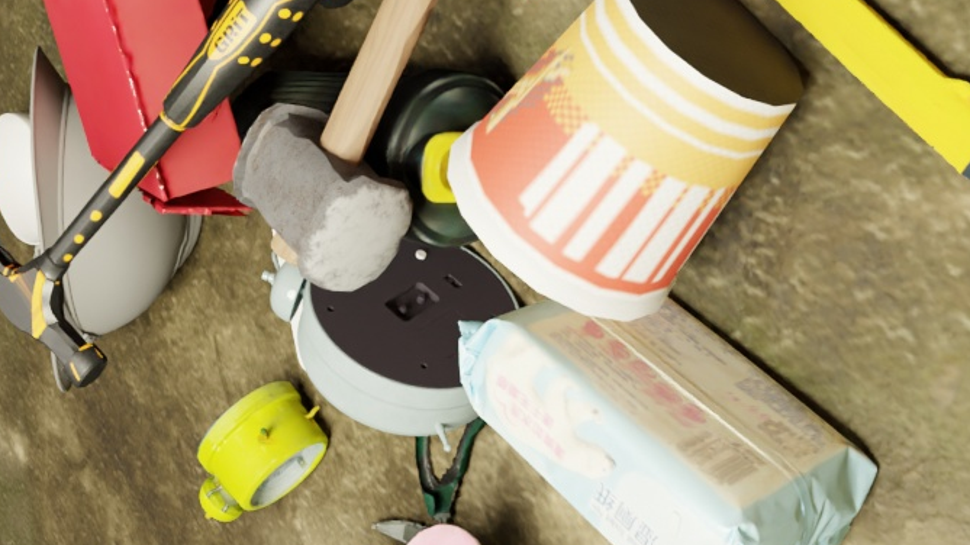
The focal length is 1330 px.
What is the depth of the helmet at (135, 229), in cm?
99.6
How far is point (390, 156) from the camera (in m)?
0.715
